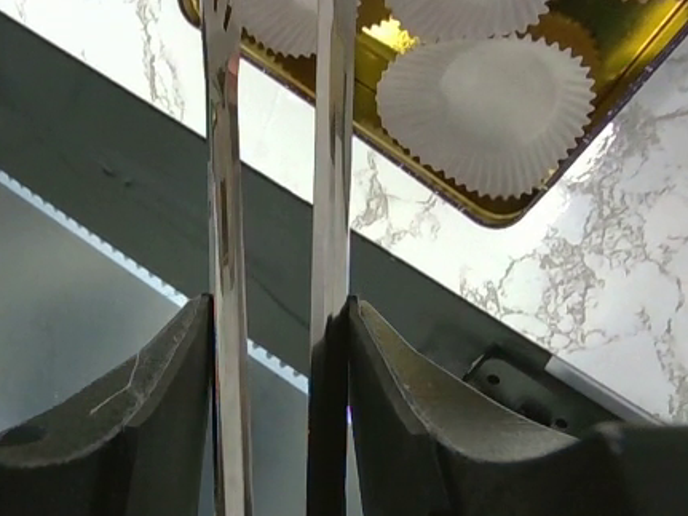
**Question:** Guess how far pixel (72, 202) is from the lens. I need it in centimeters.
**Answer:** approx. 41.8cm

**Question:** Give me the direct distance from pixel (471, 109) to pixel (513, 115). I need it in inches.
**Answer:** approx. 0.6in

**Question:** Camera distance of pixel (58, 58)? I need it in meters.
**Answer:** approx. 0.364m

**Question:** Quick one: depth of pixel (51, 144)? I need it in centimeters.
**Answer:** approx. 39.9cm

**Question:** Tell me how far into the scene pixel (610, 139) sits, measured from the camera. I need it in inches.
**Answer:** approx. 10.7in

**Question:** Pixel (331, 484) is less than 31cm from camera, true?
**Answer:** yes

